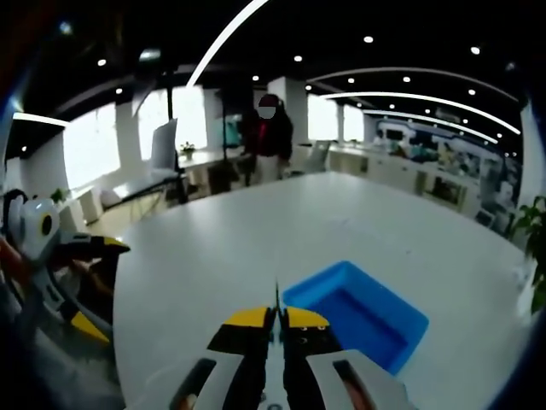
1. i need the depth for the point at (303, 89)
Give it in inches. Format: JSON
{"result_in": 124.7}
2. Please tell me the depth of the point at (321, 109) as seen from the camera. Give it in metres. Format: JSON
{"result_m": 4.289}
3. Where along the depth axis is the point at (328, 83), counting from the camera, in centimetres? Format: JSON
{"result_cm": 334.5}
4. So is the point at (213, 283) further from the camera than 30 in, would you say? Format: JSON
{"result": false}
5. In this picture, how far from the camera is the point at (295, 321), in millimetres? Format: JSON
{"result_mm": 80}
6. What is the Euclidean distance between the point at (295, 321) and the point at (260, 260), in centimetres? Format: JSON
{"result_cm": 27.9}
